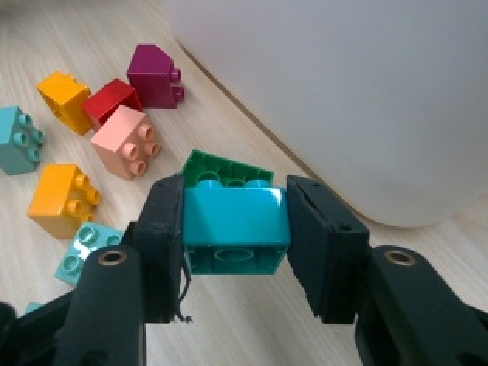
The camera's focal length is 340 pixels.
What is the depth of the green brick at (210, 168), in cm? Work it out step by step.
Physical size ≈ 3.9 cm
Edges: (183, 169), (254, 167)
Apparent size = sqrt((254 - 183)^2 + (169 - 167)^2) = 71 px
Distance = focal length * physical size / apparent size = 340 * 3.9 / 71 = 18.7 cm
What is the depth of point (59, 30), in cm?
31.3
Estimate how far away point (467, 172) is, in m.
0.128
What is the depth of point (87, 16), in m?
0.321
